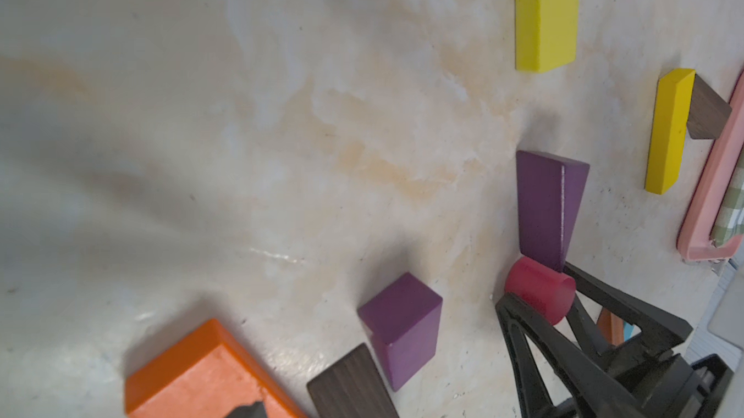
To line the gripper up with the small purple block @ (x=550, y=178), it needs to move 6cm to the right.
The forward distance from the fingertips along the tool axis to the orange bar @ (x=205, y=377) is 2cm.
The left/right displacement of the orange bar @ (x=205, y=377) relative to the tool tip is 7cm to the left.
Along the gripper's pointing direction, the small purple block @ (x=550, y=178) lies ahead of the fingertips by 11cm.
